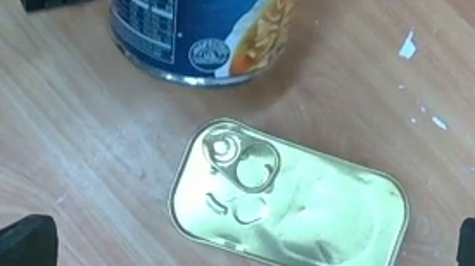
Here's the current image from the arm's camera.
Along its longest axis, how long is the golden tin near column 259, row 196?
100 mm

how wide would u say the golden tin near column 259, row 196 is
51 mm

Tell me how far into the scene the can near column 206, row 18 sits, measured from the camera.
256 mm

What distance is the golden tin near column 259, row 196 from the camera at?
291 mm

